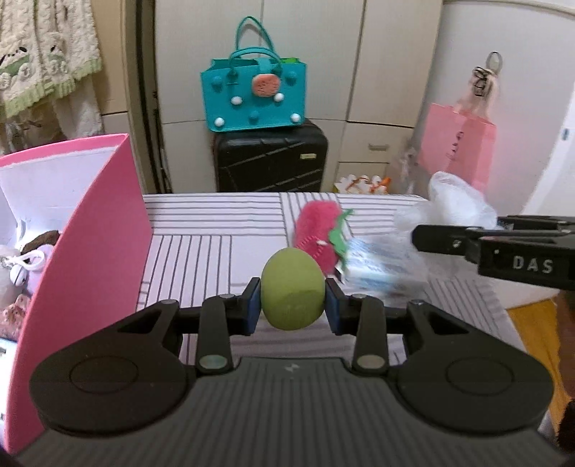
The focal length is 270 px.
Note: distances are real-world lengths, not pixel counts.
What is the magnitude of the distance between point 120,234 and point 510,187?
873mm

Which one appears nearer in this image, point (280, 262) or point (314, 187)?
point (280, 262)

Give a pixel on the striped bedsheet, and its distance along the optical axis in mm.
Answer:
(216, 230), 265 mm

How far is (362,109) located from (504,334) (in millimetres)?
953

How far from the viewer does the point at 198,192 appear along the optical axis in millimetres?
1060

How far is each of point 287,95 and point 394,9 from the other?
0.56m

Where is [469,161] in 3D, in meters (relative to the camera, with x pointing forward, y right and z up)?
(0.675, 0.552, 0.187)

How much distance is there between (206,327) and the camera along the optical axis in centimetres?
8.0

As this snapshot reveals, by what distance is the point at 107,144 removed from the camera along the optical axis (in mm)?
177

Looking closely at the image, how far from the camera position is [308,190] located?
0.89 meters

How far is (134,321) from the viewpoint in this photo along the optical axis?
7.5 centimetres

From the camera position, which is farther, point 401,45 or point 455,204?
point 401,45

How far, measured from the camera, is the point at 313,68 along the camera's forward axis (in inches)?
32.40

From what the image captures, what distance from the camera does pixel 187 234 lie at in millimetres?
256

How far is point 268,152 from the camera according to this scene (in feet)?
2.51

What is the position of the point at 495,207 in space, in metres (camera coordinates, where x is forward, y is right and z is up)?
(0.648, 0.630, 0.045)

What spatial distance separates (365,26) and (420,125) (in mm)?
491

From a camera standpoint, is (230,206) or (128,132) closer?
(230,206)
